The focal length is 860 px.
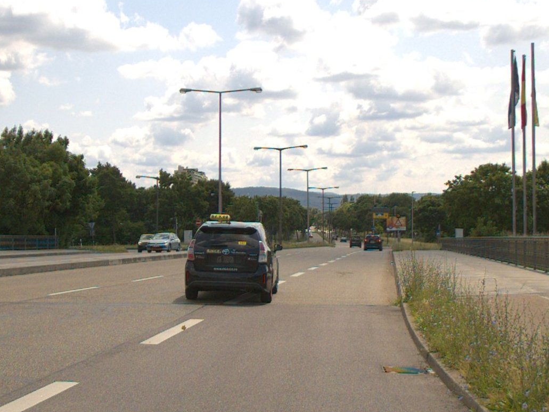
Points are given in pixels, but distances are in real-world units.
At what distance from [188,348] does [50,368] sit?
7.12 ft

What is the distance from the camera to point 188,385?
8292mm

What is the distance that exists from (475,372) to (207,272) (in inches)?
337

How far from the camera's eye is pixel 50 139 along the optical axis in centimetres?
7466

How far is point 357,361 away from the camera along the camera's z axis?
10162 mm

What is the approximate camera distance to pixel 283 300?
17.7 m

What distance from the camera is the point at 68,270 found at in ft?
88.5

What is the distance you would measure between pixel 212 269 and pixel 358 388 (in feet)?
26.1

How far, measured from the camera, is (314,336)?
40.1 feet

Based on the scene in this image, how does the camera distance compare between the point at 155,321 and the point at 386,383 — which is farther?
the point at 155,321

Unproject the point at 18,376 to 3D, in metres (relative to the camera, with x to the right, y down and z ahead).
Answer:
(-2.56, 1.63, 8.45)

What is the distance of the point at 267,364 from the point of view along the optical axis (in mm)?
9681

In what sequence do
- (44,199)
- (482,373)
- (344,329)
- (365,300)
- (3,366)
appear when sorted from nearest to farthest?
(482,373)
(3,366)
(344,329)
(365,300)
(44,199)

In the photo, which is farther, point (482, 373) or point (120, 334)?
point (120, 334)

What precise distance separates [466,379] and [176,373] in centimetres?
289

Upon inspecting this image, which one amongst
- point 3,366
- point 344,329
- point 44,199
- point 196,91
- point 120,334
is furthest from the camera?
point 44,199

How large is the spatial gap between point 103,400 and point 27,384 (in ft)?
3.21

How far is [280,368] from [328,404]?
200 centimetres

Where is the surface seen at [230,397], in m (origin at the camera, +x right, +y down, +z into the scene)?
(-0.39, 1.63, 7.65)

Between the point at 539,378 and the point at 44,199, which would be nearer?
the point at 539,378

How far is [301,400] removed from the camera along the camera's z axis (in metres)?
7.67

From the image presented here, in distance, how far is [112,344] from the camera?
35.8 ft

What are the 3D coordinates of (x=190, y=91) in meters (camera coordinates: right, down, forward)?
(-5.63, -7.38, 57.86)
